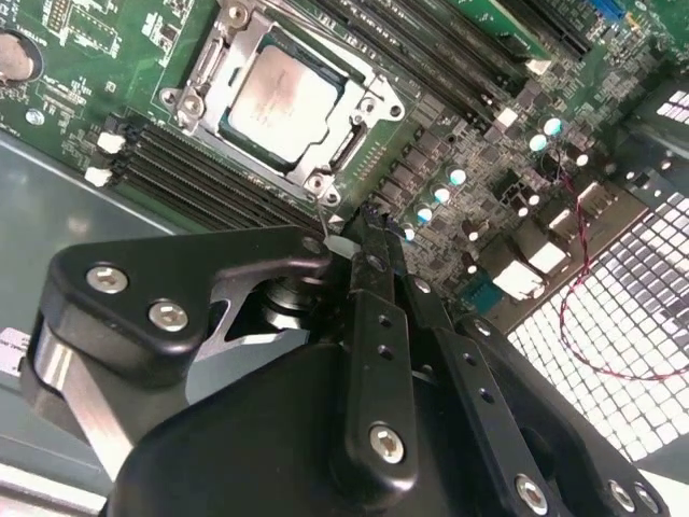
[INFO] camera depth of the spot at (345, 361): 7.9 centimetres
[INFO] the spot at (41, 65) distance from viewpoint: 19.7 centimetres
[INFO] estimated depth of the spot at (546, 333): 21.3 centimetres
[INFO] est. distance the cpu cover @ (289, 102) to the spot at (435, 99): 7.0 centimetres
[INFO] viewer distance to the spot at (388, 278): 11.6 centimetres
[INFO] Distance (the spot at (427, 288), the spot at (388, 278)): 1.5 centimetres
